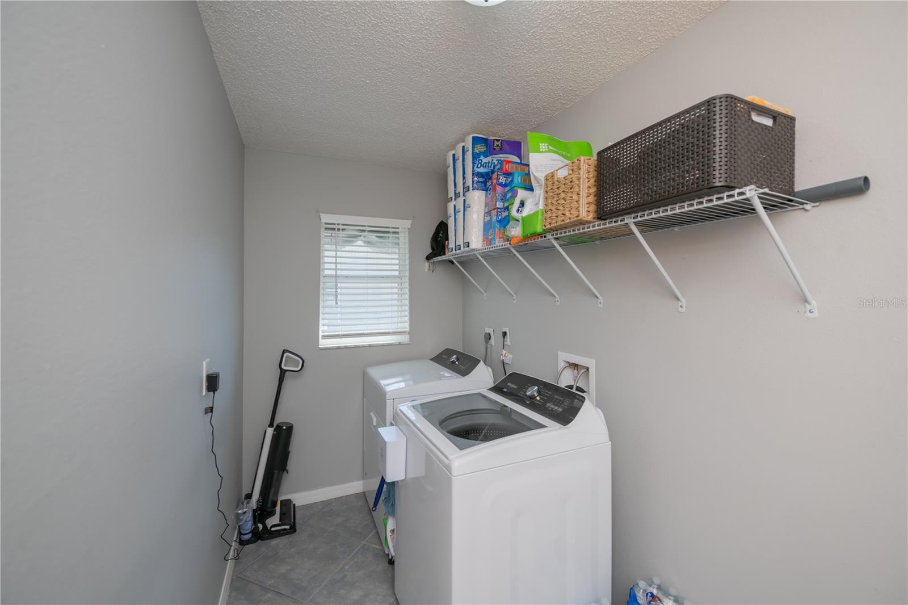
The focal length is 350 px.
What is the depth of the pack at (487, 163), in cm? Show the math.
Edges: (464, 161), (522, 161)
Actual span ≈ 34.1 cm
Apparent span = 522 - 464 = 58 px
Distance from the camera = focal length * actual span / apparent span = 350 * 34.1 / 58 = 205.8 cm
